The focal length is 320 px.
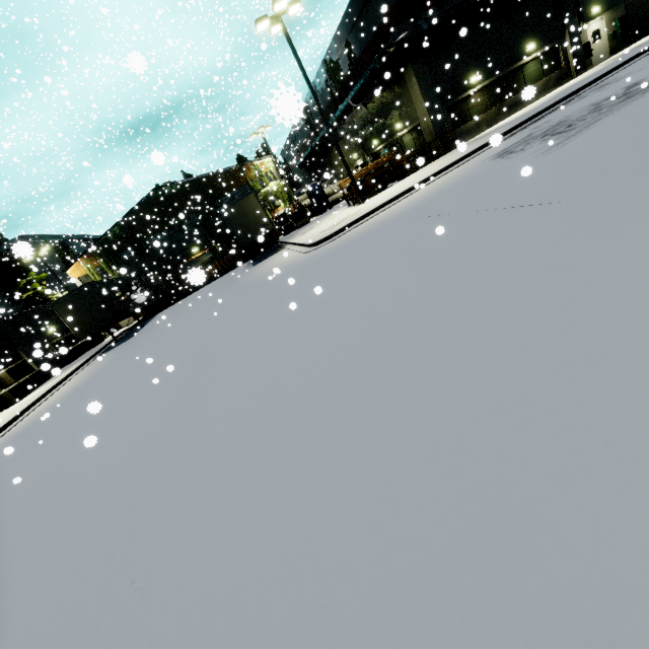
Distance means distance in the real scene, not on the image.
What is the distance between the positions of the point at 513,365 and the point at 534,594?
1724mm

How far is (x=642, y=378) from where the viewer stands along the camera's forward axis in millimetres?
2170

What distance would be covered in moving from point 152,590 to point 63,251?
55.5 metres

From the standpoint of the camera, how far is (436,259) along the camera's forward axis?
5.98 metres

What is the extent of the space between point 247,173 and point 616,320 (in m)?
37.2

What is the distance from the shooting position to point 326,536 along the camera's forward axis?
90.7 inches

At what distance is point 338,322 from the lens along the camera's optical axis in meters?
5.68

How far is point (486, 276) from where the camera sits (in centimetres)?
444

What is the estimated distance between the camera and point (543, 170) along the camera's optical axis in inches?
297

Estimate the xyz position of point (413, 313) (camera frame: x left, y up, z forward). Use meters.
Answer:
(-1.25, 0.15, 4.59)

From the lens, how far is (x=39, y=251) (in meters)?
30.9

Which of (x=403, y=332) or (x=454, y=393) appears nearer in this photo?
(x=454, y=393)

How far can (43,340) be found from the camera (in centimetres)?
2530

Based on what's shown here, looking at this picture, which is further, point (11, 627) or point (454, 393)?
point (11, 627)

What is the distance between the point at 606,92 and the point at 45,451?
21.6 metres

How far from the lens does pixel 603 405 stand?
214cm

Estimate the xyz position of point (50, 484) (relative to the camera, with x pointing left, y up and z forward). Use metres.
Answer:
(4.99, -2.91, 5.91)

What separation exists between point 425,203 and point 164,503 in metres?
11.2

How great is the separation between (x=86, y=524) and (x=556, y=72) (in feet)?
106

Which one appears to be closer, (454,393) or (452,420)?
(452,420)

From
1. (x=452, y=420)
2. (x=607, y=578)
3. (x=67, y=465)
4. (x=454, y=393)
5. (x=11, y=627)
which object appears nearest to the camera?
(x=607, y=578)

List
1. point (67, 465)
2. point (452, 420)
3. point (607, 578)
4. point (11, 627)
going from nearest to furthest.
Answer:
point (607, 578)
point (452, 420)
point (11, 627)
point (67, 465)

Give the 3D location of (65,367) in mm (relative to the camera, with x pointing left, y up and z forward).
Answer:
(19387, -3225, 24281)
